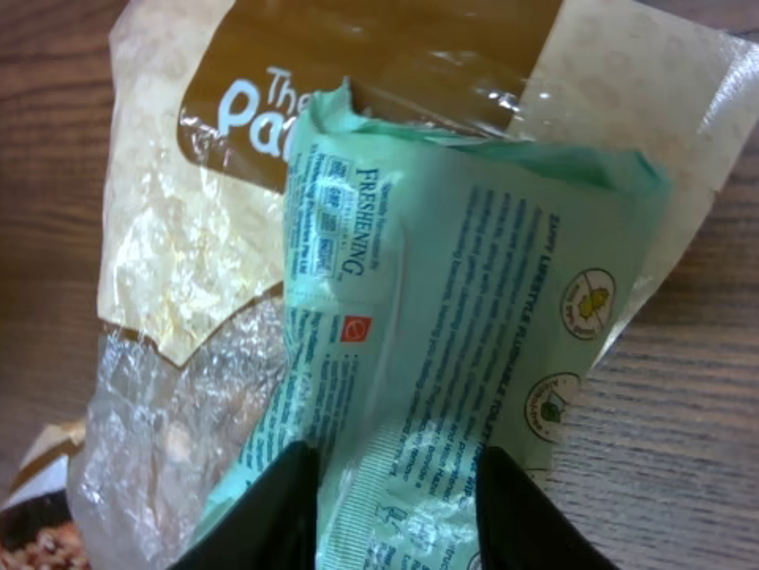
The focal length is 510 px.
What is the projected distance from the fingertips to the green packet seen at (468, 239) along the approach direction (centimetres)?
1.0 cm.
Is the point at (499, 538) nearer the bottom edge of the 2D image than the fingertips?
Yes.
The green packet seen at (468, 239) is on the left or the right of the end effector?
Right.
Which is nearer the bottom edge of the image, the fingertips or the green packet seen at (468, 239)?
The fingertips.
